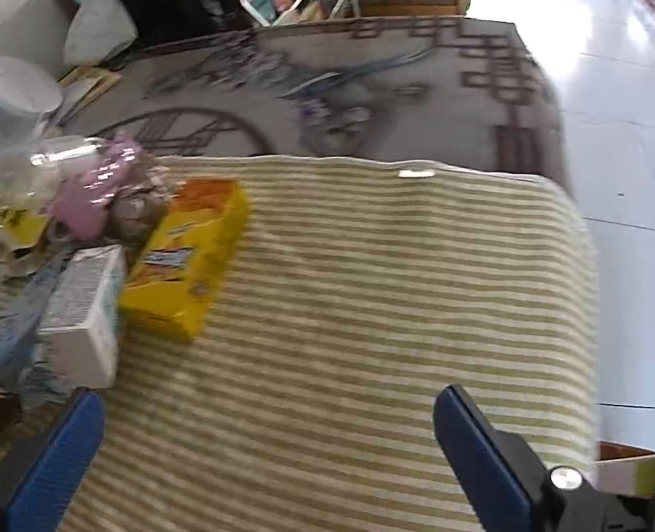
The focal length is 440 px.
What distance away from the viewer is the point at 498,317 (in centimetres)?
27.3

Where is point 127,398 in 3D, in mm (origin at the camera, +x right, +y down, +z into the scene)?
(-143, 97, 281)

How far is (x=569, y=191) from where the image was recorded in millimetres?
334

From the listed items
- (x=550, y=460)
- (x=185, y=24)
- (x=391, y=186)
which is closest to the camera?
(x=550, y=460)

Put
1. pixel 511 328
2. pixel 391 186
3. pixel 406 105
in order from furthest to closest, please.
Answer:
pixel 406 105 > pixel 391 186 > pixel 511 328

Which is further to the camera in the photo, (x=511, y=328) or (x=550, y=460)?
(x=511, y=328)

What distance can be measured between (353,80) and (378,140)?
0.124 meters

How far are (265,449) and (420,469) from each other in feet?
0.308

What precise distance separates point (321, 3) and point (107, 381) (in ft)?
4.896

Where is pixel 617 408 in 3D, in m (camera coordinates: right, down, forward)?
(0.727, 0.339, 0.856)

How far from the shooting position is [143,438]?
0.260 m

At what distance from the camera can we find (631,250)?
109.5 centimetres

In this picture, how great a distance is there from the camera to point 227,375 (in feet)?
0.924

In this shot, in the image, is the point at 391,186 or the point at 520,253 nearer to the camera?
the point at 520,253

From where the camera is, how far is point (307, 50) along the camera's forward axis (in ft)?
1.810

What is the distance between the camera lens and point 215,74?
1.835ft

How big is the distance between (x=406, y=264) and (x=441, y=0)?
1.867 meters

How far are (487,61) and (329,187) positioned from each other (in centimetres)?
28.3

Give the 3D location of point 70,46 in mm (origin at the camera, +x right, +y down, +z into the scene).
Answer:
(-480, -431, 652)

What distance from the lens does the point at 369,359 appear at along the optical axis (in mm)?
272

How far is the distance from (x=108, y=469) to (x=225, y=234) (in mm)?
198

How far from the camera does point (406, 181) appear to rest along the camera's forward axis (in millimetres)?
357

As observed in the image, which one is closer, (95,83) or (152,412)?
(152,412)
